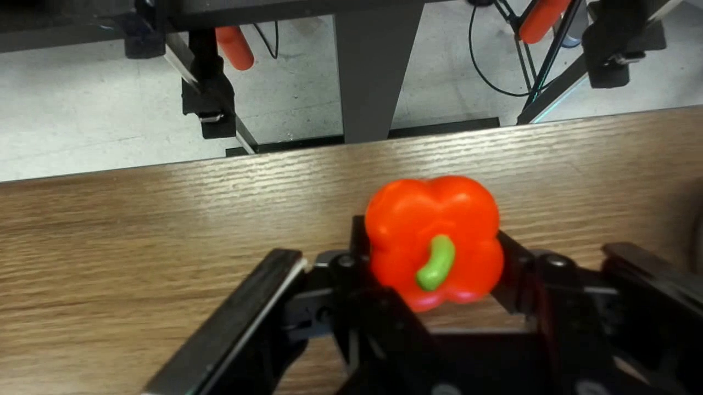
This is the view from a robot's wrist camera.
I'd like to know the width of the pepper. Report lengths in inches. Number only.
1.7
